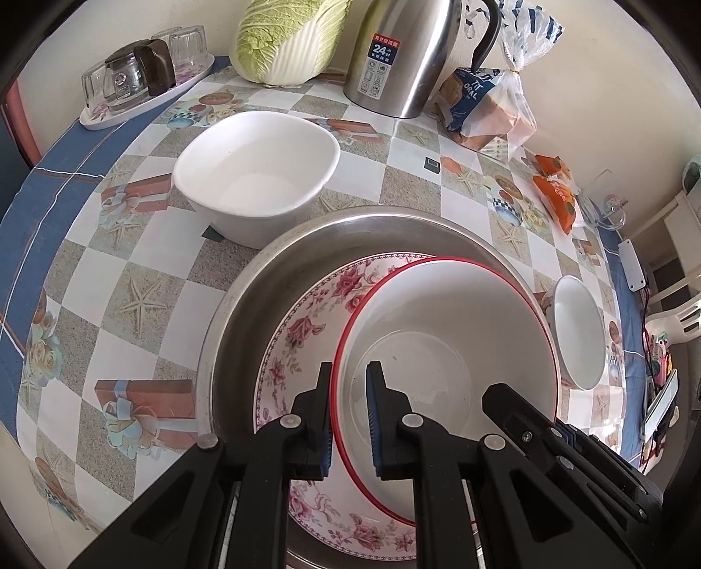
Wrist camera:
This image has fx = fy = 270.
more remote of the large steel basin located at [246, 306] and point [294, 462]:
the large steel basin located at [246, 306]
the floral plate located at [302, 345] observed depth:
14.0 cm
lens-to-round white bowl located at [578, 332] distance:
21.7 cm
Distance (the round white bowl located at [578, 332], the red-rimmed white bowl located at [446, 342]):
20.4 cm
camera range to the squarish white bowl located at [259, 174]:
22.4 cm
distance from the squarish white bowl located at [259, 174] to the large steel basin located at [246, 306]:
16.1 cm
